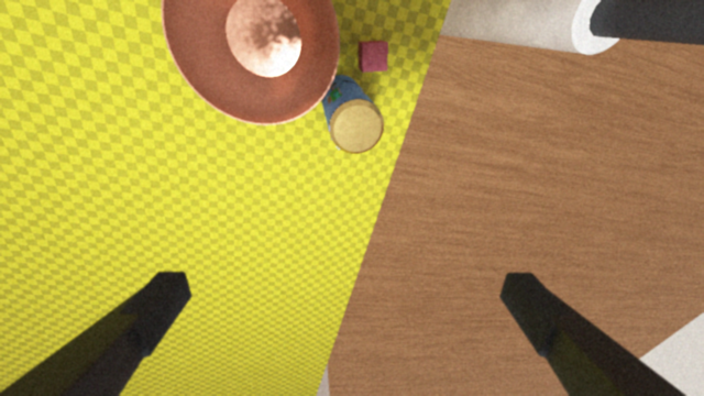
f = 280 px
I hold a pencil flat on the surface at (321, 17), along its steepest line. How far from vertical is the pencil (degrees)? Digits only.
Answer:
28
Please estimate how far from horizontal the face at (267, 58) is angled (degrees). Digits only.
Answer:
0
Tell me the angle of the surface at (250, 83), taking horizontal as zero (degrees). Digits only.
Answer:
44
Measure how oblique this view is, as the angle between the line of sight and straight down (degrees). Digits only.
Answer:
34
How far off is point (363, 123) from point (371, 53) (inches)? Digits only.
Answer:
5
